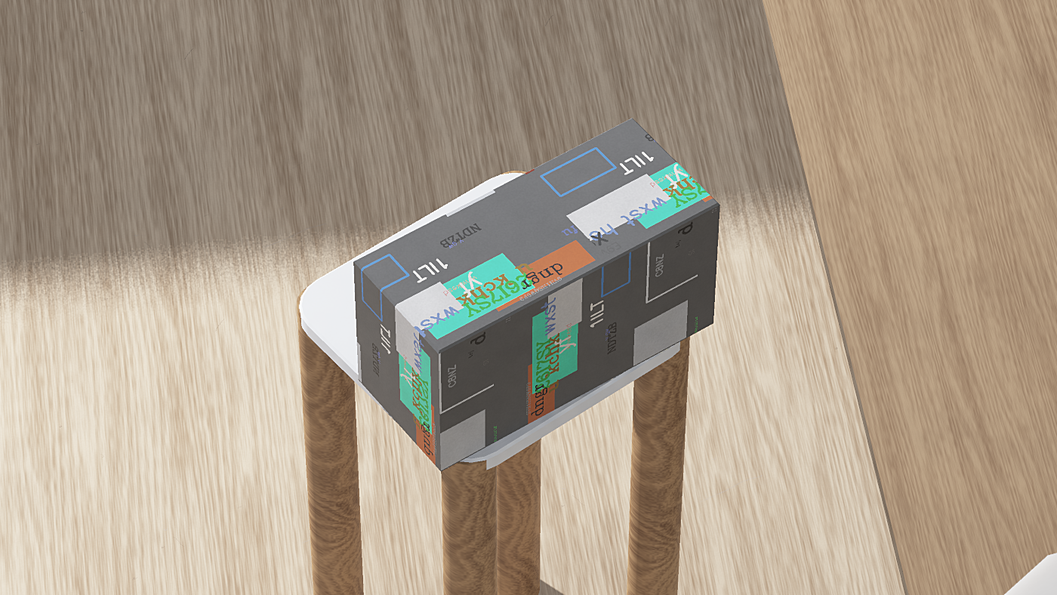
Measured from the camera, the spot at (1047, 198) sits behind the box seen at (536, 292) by 1.7 meters.
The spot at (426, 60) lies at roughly 2.0 meters from the camera.
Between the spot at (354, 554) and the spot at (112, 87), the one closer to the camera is the spot at (354, 554).
